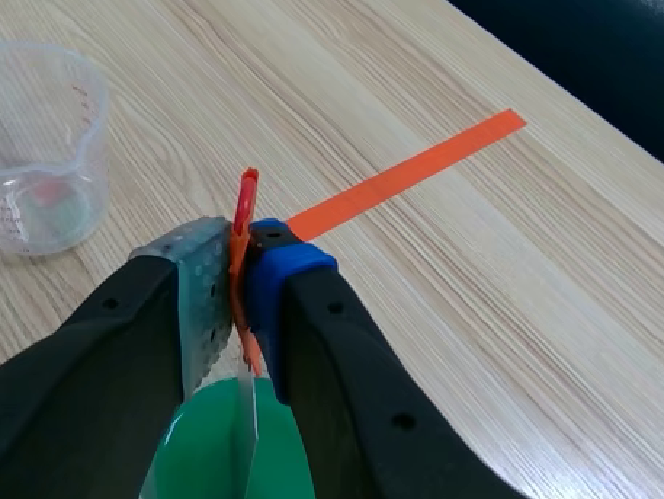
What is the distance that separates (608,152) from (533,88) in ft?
0.26

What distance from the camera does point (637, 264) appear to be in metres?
0.38

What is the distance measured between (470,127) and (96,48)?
11.29 inches

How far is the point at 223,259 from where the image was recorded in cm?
12.1

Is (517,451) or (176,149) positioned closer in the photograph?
(517,451)

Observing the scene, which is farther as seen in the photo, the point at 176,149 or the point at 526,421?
the point at 176,149

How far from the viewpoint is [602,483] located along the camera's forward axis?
294mm

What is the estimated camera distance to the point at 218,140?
380mm

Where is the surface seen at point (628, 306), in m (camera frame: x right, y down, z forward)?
(0.180, 0.034, 0.358)

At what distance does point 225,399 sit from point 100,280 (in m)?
0.12

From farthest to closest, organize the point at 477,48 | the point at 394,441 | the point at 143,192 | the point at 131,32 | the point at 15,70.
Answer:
the point at 477,48 → the point at 131,32 → the point at 143,192 → the point at 15,70 → the point at 394,441

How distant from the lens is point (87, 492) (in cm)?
7.5

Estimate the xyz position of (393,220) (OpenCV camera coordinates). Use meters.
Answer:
(0.038, -0.019, 0.366)

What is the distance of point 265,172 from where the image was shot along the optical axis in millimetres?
370

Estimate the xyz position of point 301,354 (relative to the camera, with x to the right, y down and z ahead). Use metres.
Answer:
(-0.005, 0.017, 0.095)

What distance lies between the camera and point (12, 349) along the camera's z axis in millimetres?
277

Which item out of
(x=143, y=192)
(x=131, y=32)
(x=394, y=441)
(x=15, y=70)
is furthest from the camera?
(x=131, y=32)

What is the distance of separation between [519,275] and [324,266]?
27.6 cm

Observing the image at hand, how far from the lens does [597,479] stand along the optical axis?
0.29 meters

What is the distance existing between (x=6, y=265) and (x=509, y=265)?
295mm

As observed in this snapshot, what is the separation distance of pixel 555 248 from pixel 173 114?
270 mm

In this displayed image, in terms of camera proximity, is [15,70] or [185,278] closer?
[185,278]

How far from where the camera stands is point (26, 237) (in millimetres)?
288
